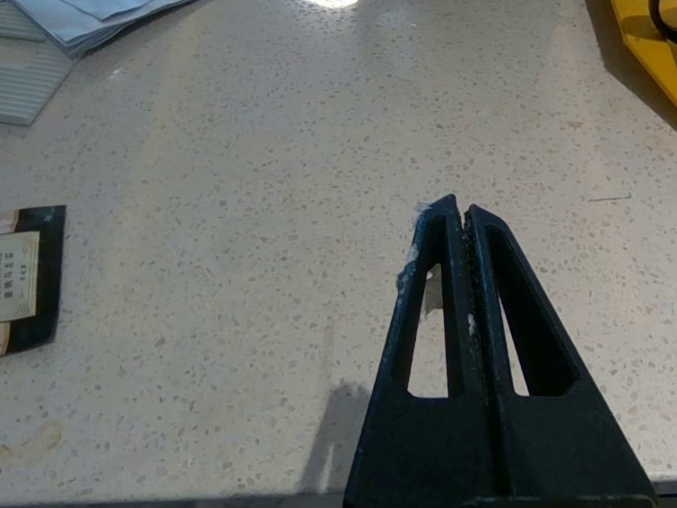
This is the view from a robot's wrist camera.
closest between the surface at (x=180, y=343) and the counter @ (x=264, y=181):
the surface at (x=180, y=343)
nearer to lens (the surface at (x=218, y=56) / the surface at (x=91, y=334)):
the surface at (x=91, y=334)
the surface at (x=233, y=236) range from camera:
32.8 cm
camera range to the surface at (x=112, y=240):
33.8 cm
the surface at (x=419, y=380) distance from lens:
27.4 cm
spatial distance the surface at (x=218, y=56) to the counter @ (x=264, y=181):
12.1 cm
